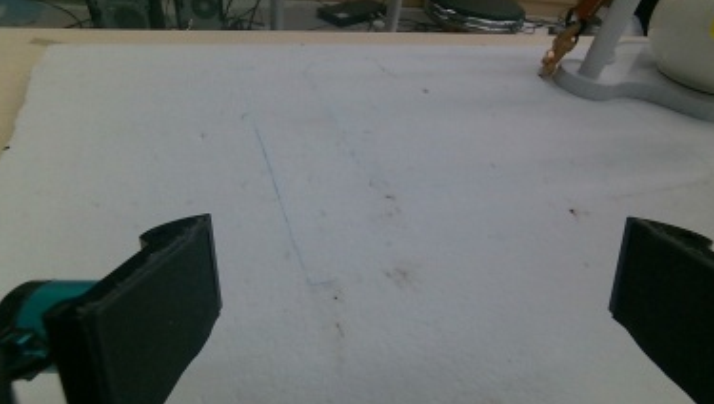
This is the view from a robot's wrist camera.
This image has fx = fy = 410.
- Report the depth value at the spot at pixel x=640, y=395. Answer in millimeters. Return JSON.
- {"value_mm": 165}
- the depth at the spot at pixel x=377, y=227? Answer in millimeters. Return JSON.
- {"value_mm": 219}
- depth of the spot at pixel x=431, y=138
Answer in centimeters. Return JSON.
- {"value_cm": 29.1}
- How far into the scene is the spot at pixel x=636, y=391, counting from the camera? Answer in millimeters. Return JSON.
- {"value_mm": 166}
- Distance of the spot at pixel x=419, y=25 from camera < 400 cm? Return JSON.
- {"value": true}
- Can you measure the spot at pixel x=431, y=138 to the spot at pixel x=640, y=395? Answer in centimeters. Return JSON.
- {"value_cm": 19.0}
